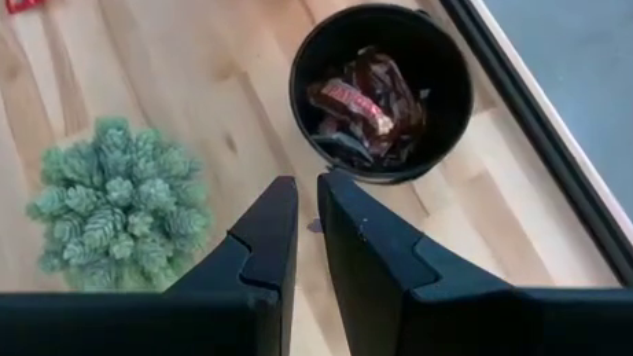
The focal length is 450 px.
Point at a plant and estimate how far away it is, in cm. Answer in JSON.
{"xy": [120, 205], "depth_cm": 33.4}
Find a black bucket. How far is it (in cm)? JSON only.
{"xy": [387, 26], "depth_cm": 39.5}
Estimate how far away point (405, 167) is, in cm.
37.2
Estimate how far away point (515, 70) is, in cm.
46.2
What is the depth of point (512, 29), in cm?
136.3
